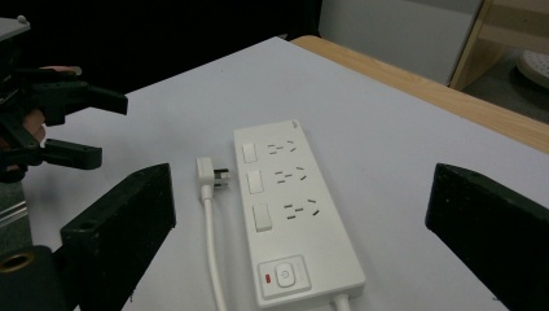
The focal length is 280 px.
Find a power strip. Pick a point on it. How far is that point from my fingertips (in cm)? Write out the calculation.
Where the fingertips would meet: at (296, 171), depth ≈ 11.2 cm
Power strip: at (306, 264), depth ≈ 22.4 cm
Ahead = object depth - fingertip depth = 22.4 - 11.2 = 11.2 cm
Right of the fingertips ≈ 1.7 cm
Down from the fingertips ≈ 8.1 cm
Total distance = sqrt(ahead^2 + right^2 + down^2) = sqrt(11.2^2 + 1.7^2 + 8.1^2) = 13.9 cm
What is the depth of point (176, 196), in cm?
31.4
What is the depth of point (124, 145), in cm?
38.2
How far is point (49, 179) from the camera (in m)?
0.345
